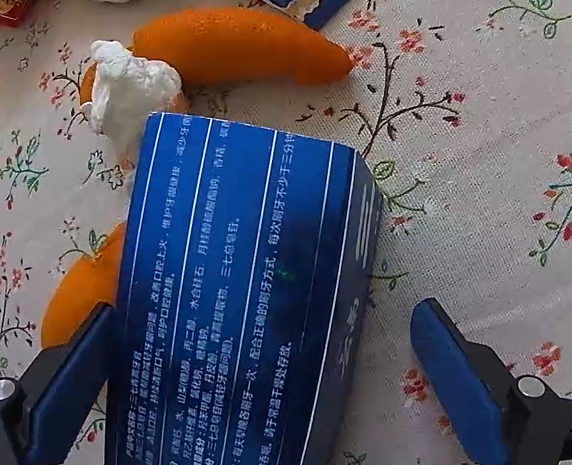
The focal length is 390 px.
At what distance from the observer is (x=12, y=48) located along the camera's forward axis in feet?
0.59

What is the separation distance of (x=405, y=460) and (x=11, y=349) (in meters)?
0.18

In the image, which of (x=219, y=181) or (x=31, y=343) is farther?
(x=31, y=343)

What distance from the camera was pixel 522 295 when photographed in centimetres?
10.8

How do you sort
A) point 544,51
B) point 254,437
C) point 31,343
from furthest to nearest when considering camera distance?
1. point 31,343
2. point 544,51
3. point 254,437

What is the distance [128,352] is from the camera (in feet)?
0.31

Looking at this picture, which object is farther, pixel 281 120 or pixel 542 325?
pixel 281 120

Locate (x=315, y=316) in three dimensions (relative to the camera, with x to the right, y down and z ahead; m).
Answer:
(0.006, 0.018, 0.085)

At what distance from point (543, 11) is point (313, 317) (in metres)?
0.14

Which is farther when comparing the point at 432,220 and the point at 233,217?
the point at 432,220

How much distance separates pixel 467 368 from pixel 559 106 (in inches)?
3.71

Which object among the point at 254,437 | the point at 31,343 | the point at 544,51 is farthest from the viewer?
the point at 31,343

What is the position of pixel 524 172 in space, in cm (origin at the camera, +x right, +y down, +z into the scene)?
(7.8, -1.8, 11.0)

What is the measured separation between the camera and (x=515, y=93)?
11.2cm

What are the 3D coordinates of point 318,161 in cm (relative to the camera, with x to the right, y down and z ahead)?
(0.7, -1.6, 8.7)

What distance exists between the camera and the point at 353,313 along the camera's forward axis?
0.10m

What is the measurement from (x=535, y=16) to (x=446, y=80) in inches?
1.96

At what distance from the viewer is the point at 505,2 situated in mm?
113

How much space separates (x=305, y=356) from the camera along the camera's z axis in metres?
0.09

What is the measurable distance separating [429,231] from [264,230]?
5.8cm

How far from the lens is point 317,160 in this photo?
0.09 meters

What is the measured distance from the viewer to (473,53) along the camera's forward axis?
116mm

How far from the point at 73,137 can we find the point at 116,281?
0.08 meters
